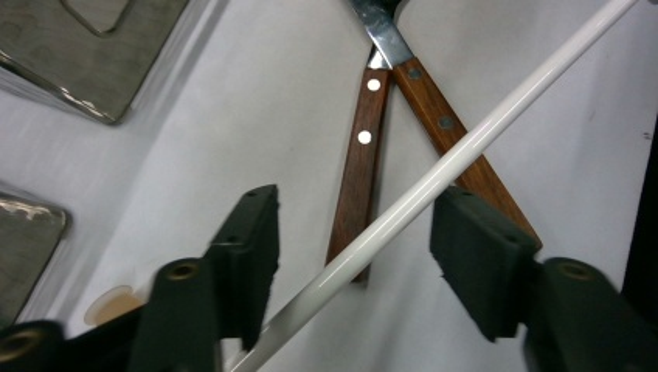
Depth-wise, of the spot at pixel x=39, y=316 and the slim white chopstick located at x=433, y=182, the nearer is the slim white chopstick located at x=433, y=182.
The front-to-back separation from the spot at pixel x=531, y=117 back to the spot at pixel x=289, y=65 is 3cm.
In camera coordinates, the spot at pixel x=239, y=28 has a depth of 19cm.
From the viewpoint of this photo, the spot at pixel x=320, y=81 is 17cm away.
Comparing the spot at pixel x=439, y=242 with the spot at pixel x=579, y=253, the nearer to the camera is the spot at pixel x=439, y=242.
The direct distance between the slim white chopstick located at x=433, y=182 and the spot at pixel x=289, y=65 works out to 12cm.
